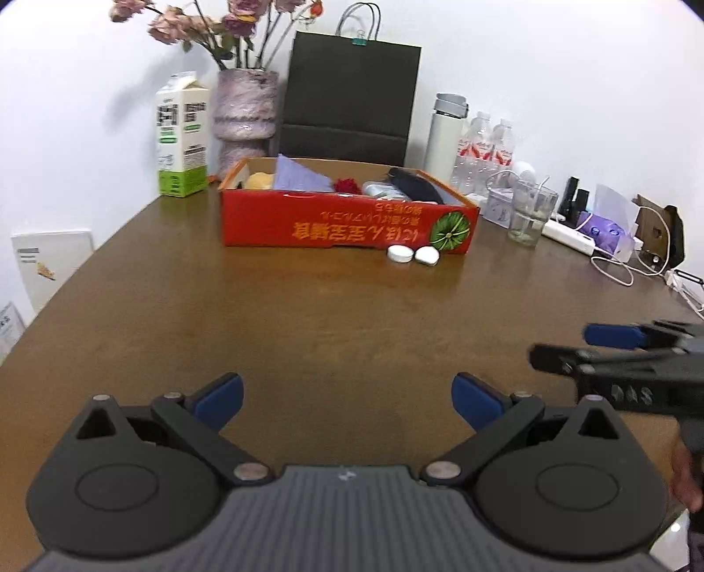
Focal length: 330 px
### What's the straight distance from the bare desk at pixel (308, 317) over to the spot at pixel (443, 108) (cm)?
51cm

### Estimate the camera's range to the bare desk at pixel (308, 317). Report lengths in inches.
11in

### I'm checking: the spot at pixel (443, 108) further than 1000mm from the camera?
no

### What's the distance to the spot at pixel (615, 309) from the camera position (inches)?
15in

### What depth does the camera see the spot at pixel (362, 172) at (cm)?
56cm

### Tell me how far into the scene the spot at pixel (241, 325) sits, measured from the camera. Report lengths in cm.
26cm

